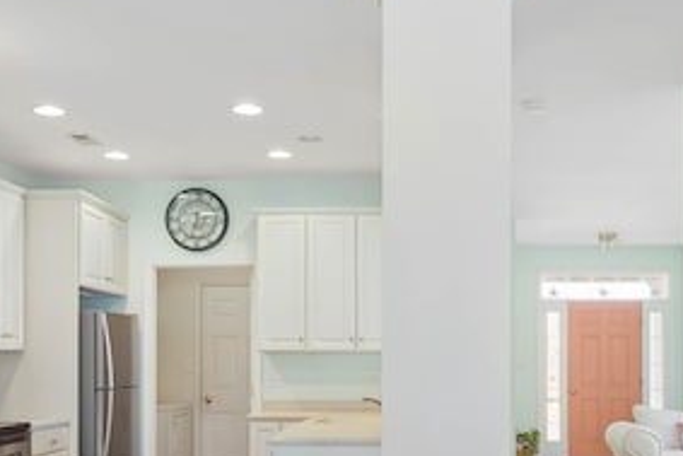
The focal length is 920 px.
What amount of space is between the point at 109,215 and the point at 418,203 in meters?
5.05

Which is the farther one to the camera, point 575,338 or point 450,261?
point 575,338

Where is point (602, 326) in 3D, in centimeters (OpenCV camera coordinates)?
(310, 117, 1067)

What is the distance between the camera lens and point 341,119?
5.53 metres

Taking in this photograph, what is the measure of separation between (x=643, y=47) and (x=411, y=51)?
228 centimetres

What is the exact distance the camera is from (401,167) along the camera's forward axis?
2.27m

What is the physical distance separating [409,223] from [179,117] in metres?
3.48

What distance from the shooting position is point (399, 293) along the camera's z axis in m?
2.24

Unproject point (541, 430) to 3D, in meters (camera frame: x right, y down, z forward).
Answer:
(2.37, 2.40, 10.56)

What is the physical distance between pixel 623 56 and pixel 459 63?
7.64 ft

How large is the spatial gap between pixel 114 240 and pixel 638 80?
13.2 feet

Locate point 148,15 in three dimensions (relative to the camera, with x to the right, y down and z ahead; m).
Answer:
(-0.79, -0.86, 3.97)

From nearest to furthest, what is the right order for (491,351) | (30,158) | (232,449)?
(491,351)
(30,158)
(232,449)

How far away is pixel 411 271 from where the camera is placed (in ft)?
7.36

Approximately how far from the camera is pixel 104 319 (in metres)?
6.43

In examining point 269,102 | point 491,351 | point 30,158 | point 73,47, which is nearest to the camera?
point 491,351

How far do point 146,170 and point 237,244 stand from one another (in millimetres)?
868

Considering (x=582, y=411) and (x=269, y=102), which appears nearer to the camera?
(x=269, y=102)

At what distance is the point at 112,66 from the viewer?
15.2ft

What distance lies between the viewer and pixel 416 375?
222 centimetres

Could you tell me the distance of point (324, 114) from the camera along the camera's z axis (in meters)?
5.42

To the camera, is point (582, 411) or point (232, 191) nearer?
point (232, 191)

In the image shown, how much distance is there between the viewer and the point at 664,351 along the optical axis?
34.7 feet
